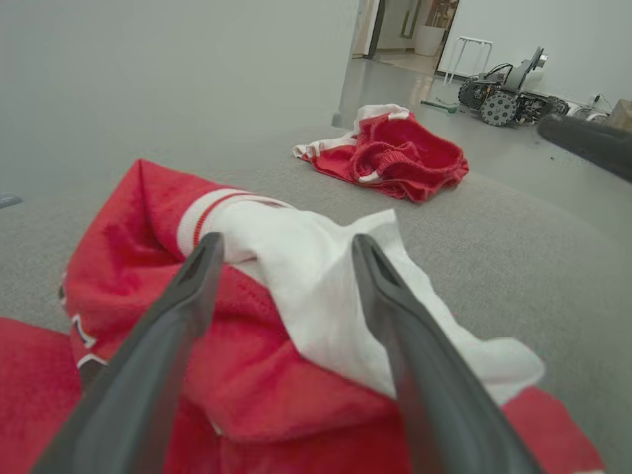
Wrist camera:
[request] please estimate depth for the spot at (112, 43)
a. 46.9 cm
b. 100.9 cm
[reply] a
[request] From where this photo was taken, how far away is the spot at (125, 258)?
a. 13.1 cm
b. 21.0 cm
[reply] a
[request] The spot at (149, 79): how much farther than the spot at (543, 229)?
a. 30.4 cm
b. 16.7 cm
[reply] b
